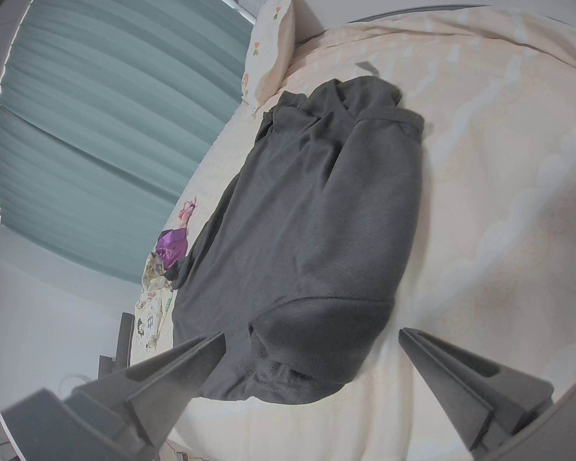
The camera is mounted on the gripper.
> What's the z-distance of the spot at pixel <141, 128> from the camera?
I'd say 1239 mm.
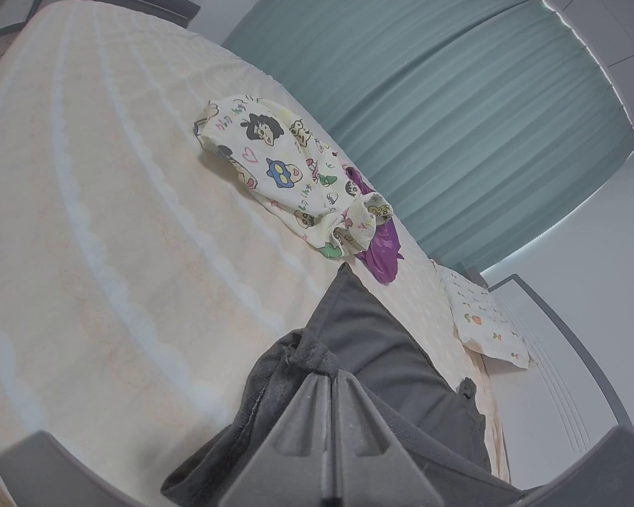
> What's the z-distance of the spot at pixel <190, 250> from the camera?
I'd say 149 mm.
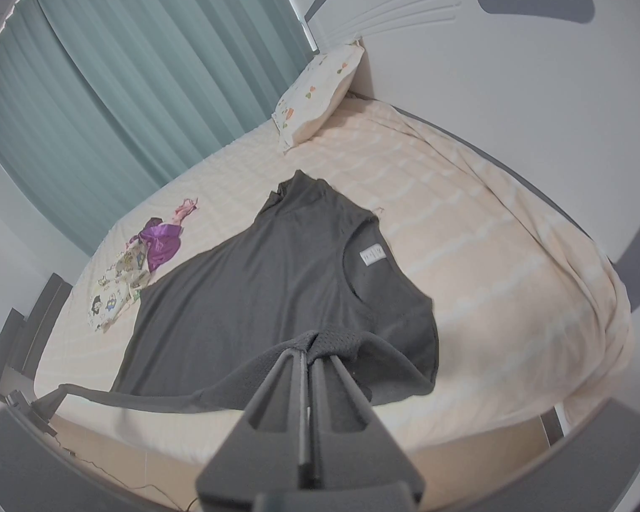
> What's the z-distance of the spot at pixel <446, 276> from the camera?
I'd say 247 mm.
